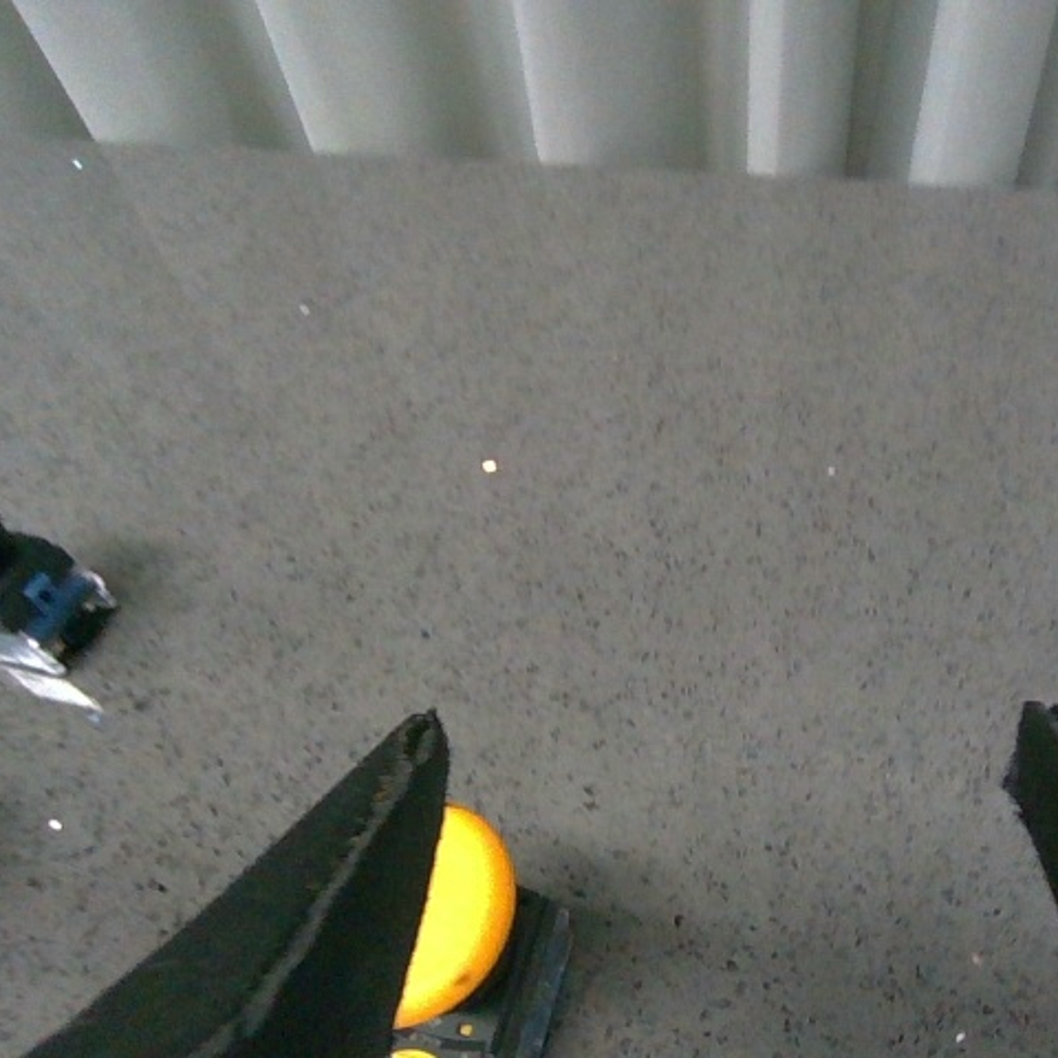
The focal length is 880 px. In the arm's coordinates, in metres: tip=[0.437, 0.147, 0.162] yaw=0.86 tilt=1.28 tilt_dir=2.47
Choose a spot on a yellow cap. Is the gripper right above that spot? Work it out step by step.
Yellow cap: at (470, 902)
Where the gripper would land: (732, 1048)
Gap right in the picture ≈ -0.042 m
Gap up in the picture ≈ 0.005 m
Picture right, in the arm's axes = (cos(yaw), sin(yaw)) = (cos(0.86), sin(0.86)) = (0.652, 0.758)
Picture up, in the arm's axes = (-sin(yaw), cos(yaw)) = (-0.758, 0.652)
Move = gap right × picture right + gap up × picture up = -0.042 × (0.652, 0.758) + 0.005 × (-0.758, 0.652) = (-0.031, -0.029) m
Goal = tip + move = (0.437, 0.147) + (-0.031, -0.029) = (0.406, 0.118) m
Length of the move = √((-0.031)² + (-0.029)²) = 0.042 m
Lined up (within 0.02 m)? 0.042 ≥ 0.02, so no
